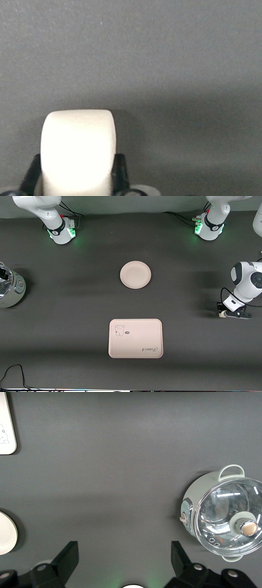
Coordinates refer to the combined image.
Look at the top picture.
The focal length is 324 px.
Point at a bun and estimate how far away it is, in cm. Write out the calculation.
Location: (78, 171)
Opposite edges: (41, 176), (111, 176)
Apparent span = 111 - 41 = 70 px
Actual span ≈ 3.0 cm
Distance = focal length × actual span / apparent span = 324 × 3.0 / 70 = 13.9 cm
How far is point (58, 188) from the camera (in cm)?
13.6
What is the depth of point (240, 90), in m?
0.175
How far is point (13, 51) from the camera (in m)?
0.177
